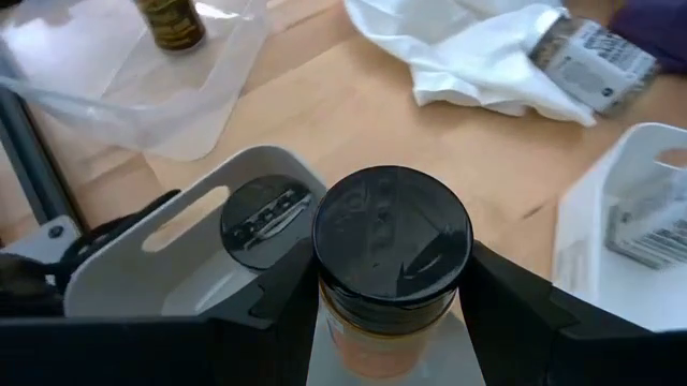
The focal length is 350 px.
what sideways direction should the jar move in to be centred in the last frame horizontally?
Left
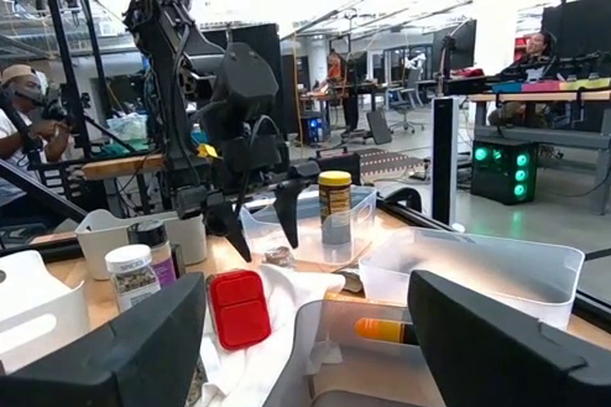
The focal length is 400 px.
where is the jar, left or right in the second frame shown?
Left
